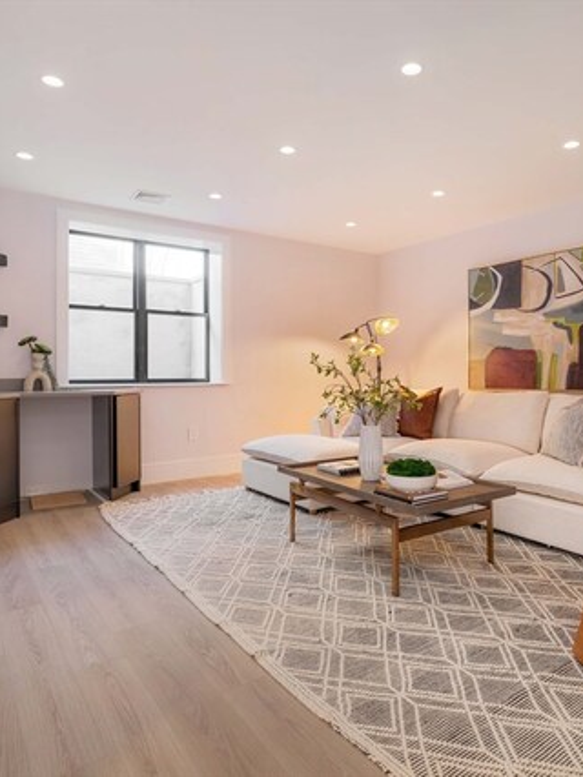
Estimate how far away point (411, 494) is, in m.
2.579
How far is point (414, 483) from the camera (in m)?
2.601
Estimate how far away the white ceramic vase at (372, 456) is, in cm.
293.3
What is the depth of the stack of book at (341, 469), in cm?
322.9
